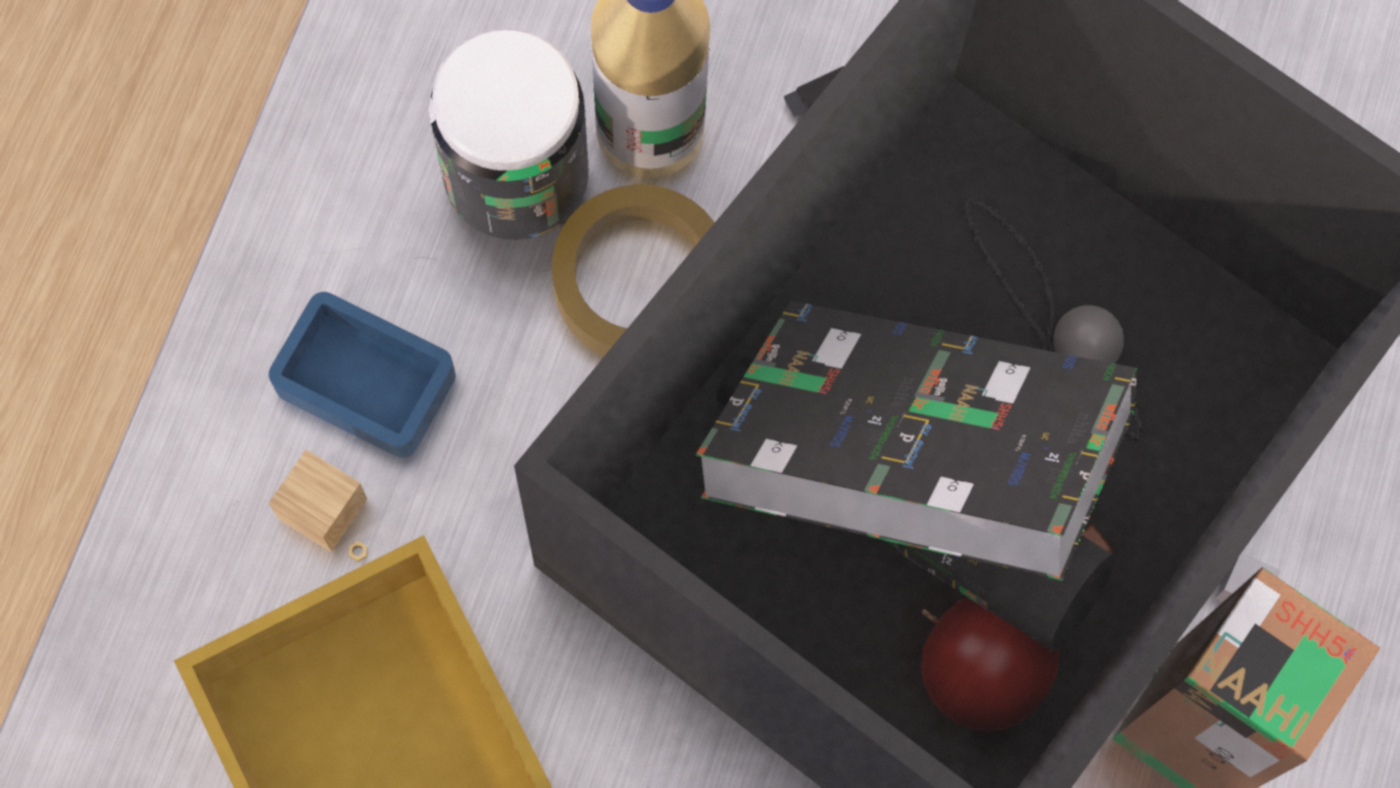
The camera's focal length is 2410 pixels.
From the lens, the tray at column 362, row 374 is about 5 ft away.
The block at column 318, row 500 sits 4 ft from the camera.
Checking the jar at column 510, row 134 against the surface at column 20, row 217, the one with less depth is the jar at column 510, row 134.
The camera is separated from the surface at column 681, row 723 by 4 ft.
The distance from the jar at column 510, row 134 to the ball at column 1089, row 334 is 1 ft.
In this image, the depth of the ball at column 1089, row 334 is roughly 4 ft.
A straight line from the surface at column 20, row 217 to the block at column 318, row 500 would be 3 ft long.
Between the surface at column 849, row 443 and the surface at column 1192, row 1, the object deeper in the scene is the surface at column 1192, row 1.
